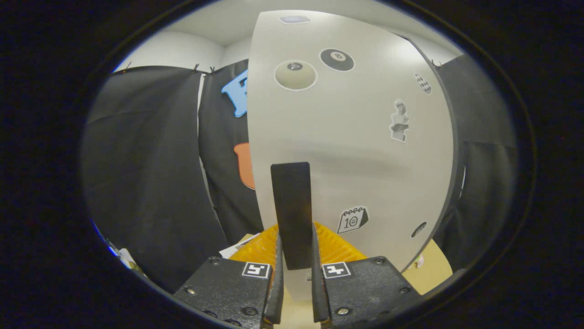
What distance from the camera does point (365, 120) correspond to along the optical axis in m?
0.15

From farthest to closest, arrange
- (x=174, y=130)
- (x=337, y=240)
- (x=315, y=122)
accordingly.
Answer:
(x=174, y=130), (x=315, y=122), (x=337, y=240)

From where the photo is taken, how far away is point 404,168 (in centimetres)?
16.2

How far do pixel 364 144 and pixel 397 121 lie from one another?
0.07 meters

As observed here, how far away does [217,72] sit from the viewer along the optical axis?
70.4 cm

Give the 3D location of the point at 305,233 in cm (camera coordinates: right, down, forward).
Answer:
(0.9, 7.0, 12.2)

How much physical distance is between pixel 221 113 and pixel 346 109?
0.80 meters

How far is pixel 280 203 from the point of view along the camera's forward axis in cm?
11.9

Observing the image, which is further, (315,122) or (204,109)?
(204,109)

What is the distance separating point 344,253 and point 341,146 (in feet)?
0.40

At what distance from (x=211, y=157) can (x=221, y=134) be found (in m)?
0.17

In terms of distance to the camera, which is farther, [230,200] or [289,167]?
[230,200]

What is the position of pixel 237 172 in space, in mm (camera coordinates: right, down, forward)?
(-319, 34, 748)

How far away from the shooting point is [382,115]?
15.1cm

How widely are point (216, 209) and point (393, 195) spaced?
0.96 meters

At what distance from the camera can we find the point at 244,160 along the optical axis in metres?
0.73

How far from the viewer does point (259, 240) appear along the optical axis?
104mm

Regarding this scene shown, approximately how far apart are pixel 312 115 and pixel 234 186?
74.0 centimetres

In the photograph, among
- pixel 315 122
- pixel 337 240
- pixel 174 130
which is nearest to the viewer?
pixel 337 240

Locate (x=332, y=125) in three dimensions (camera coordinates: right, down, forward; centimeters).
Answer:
(3.9, -5.0, 15.1)

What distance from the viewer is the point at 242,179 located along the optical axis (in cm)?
75.1

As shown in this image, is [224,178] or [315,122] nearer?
[315,122]

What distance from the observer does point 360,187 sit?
0.538 ft
